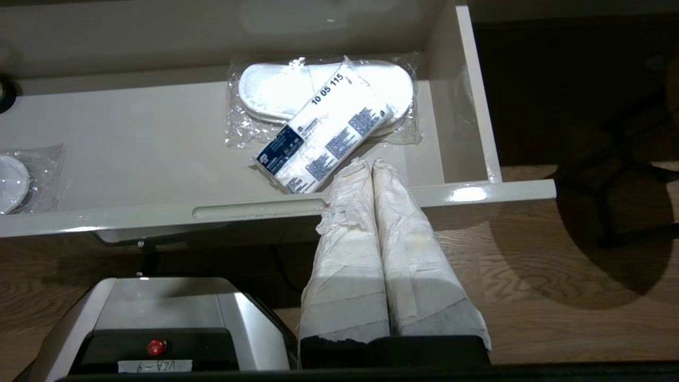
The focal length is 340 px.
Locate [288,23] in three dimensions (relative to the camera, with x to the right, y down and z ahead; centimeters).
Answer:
(-7.7, -24.7, 49.0)

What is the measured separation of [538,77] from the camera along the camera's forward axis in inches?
39.58

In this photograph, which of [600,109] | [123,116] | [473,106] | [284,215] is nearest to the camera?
[284,215]

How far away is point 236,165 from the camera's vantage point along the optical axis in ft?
1.786

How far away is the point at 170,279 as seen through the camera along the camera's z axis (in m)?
0.633

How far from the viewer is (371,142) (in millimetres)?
539

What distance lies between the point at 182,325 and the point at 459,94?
600mm

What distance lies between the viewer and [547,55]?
1.021m

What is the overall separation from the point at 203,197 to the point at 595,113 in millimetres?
1085

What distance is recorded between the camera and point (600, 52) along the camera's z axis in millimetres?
1029

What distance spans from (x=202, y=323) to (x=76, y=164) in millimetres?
341

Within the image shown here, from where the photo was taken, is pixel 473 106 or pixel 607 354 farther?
pixel 607 354

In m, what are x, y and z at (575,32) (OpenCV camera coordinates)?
(0.723, -0.501, 1.047)

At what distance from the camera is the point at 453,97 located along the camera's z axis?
0.466m

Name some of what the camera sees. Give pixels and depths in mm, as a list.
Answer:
- tissue pack (323, 136): 490 mm

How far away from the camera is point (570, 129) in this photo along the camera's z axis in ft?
3.197

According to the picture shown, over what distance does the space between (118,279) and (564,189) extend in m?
1.089

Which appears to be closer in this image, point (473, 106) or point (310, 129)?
point (473, 106)
